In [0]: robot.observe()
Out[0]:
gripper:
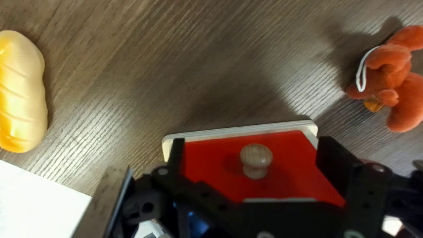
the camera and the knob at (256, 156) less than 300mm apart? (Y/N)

Y

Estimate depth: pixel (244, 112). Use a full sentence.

From where the picture was taken, pixel (244, 112) is about 221mm away.

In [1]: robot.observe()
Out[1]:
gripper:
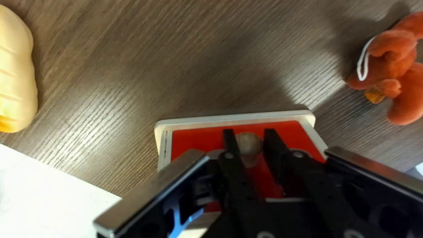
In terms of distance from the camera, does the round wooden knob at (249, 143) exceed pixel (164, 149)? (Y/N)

N

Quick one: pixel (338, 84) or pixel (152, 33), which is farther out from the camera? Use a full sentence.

Out of pixel (152, 33) and pixel (338, 84), the one further from the camera is pixel (338, 84).

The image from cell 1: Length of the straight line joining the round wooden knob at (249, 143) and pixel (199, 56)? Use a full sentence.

Going straight from the round wooden knob at (249, 143) to pixel (199, 56) covers 83mm.

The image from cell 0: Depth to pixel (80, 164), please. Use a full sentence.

Pixel (80, 164) is at a depth of 241mm.

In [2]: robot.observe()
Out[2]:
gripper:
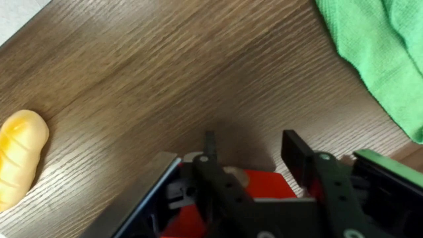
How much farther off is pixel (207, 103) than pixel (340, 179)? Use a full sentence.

Depth-wise, pixel (207, 103) exceeds pixel (340, 179) by 101mm.

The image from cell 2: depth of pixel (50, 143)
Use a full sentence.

Pixel (50, 143) has a depth from the camera of 209mm.

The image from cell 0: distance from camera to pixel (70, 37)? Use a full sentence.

The distance from the camera to pixel (70, 37) is 172mm.

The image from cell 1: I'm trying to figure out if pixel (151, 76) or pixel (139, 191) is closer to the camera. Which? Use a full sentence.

Out of pixel (151, 76) and pixel (139, 191), closest to the camera is pixel (139, 191).

